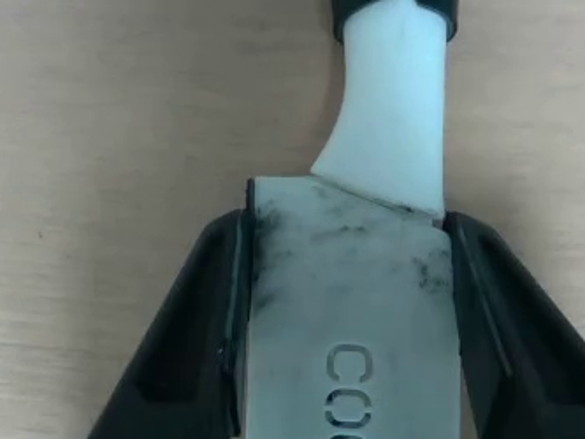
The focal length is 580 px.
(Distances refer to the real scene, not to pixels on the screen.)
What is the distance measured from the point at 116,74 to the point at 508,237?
11.1 cm

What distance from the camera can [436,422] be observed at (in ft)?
0.37

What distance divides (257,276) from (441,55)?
0.07m

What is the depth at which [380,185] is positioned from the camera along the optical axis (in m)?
0.13

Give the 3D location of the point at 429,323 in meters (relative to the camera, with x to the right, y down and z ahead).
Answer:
(0.029, 0.022, 0.120)

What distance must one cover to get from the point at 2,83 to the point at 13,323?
6.4cm

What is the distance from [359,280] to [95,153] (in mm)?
77

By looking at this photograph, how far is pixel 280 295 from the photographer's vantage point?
123 millimetres

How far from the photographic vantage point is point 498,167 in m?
0.15

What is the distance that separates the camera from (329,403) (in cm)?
11.6

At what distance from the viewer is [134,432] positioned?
0.243ft

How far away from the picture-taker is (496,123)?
0.15 meters

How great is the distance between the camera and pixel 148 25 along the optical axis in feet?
0.53

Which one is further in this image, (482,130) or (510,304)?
(482,130)

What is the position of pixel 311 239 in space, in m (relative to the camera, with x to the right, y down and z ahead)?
(0.004, 0.005, 0.127)

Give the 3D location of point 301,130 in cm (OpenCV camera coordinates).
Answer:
(0.2, -2.3, 15.3)

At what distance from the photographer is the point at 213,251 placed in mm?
116

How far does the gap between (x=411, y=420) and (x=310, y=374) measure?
0.074 ft

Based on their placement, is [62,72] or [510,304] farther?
[62,72]
